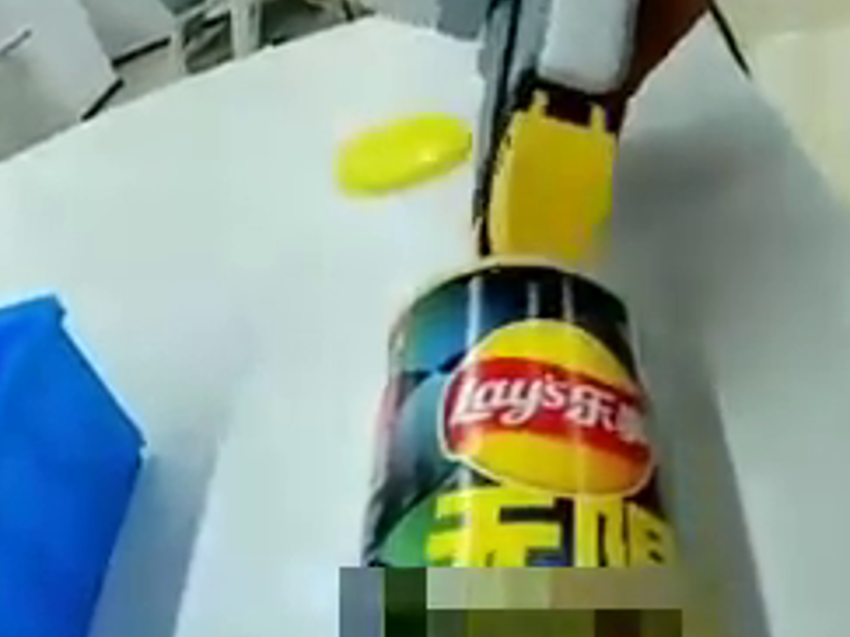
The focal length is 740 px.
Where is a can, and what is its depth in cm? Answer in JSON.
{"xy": [512, 428], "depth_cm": 12.7}
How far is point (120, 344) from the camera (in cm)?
31.2
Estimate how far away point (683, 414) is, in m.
0.21
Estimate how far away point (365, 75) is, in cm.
48.0
